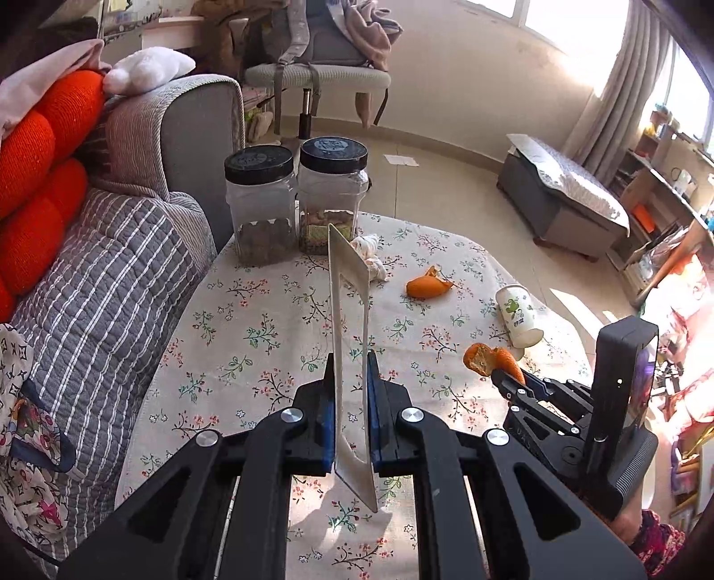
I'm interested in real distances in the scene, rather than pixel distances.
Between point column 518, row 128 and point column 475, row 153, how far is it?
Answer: approx. 35.6 cm
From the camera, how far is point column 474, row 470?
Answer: approx. 6.2 cm
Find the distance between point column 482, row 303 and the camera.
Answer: approx. 40.3 cm
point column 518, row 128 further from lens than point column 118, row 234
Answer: yes
